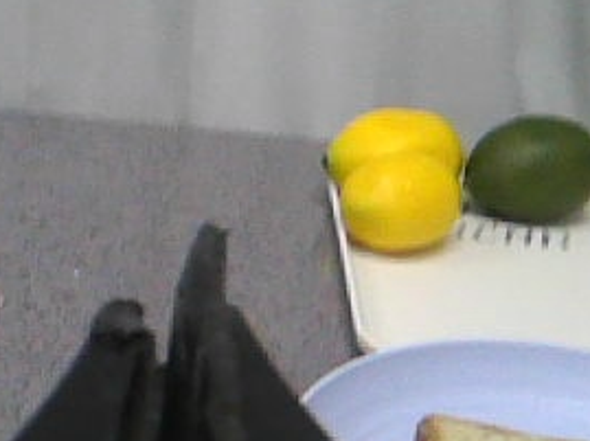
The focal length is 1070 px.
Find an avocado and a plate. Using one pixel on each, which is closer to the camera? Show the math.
Avocado: at (538, 167), depth ≈ 63.9 cm
Plate: at (553, 391), depth ≈ 44.5 cm
Compare the depths: 44.5 < 63.9
Closer: plate
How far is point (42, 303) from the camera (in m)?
0.524
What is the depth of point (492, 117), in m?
0.805
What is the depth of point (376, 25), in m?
0.786
